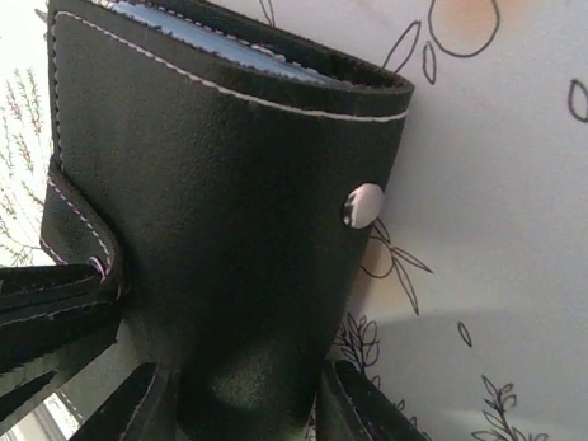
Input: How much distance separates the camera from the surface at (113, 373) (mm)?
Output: 120
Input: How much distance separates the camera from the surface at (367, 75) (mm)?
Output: 76
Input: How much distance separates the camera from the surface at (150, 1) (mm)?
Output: 103
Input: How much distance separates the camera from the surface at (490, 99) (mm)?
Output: 69
